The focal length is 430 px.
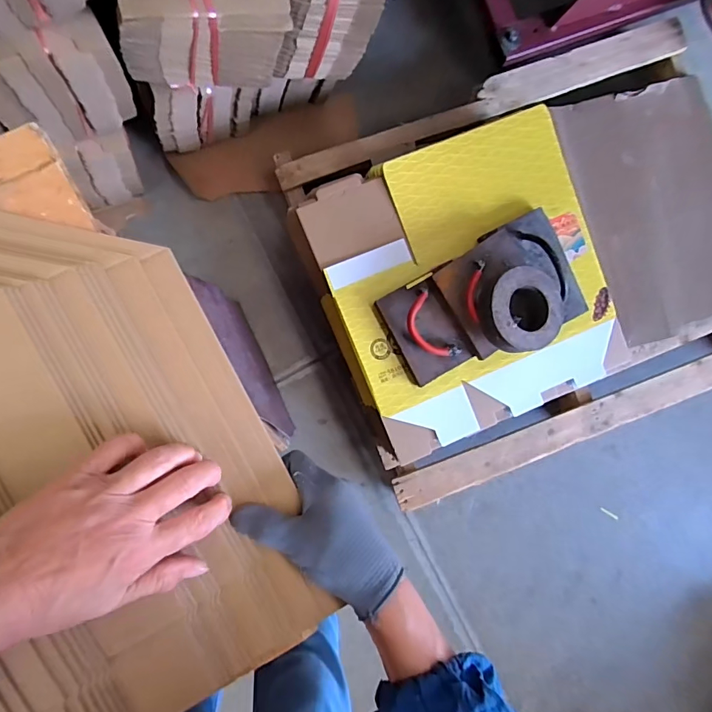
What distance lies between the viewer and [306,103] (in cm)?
106.4

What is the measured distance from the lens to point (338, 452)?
111.5 cm

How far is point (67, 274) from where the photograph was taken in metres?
0.311

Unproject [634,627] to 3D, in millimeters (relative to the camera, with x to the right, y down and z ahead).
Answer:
(814, 796, 1263)

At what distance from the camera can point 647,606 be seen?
1.295 metres

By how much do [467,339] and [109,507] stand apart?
73.1cm

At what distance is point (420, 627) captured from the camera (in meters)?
0.306

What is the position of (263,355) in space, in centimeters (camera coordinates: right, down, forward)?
(-22.9, 0.0, 107.1)

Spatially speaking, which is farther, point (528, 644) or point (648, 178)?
point (528, 644)

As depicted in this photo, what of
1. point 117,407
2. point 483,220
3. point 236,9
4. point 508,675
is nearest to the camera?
point 117,407

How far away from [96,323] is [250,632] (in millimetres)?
257

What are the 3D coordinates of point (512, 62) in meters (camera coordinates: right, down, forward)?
(0.364, -0.685, 1.022)

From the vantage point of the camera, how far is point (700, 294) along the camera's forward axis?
3.494 feet

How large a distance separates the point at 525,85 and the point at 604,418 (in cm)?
83.4

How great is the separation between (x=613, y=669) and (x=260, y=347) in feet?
4.496

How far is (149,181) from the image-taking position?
1.042m

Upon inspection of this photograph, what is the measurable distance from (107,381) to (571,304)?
834 mm

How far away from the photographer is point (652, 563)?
1301 mm

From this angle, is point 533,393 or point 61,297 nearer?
point 61,297

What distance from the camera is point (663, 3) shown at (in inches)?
42.23

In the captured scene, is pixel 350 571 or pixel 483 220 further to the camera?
pixel 483 220

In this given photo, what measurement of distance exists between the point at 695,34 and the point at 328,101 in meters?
0.926

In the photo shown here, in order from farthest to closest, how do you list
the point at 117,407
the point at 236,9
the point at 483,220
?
1. the point at 483,220
2. the point at 236,9
3. the point at 117,407
